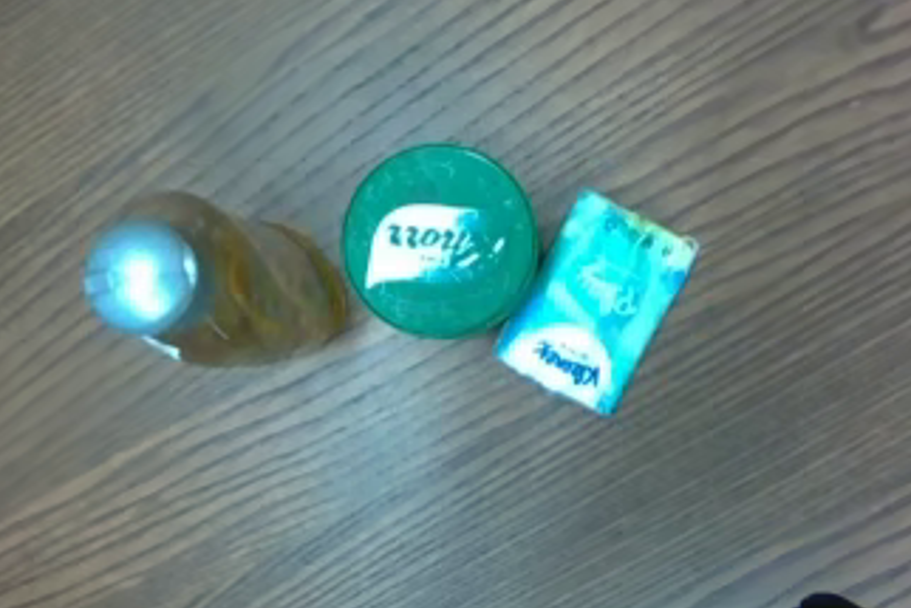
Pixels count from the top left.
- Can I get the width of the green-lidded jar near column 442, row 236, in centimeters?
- Around 6.3 cm.
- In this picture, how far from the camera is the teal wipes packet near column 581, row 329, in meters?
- Around 0.351 m.
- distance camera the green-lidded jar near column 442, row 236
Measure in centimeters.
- Around 29.9 cm.
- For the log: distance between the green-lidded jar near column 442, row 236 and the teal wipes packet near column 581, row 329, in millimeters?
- Around 85 mm.
